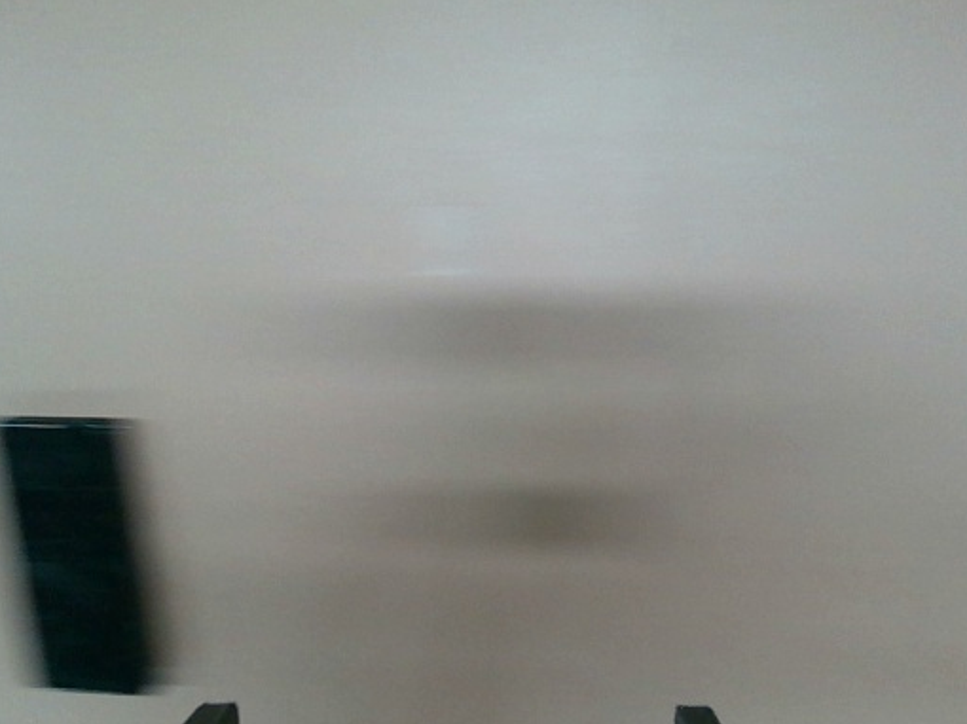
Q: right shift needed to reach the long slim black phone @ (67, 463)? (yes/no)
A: no
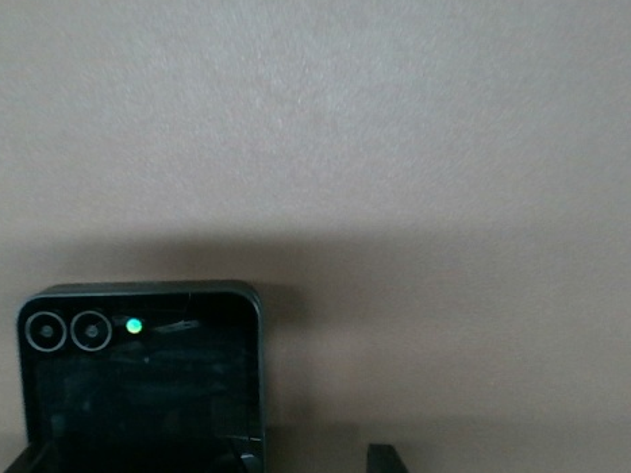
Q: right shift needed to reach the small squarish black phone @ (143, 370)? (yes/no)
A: no
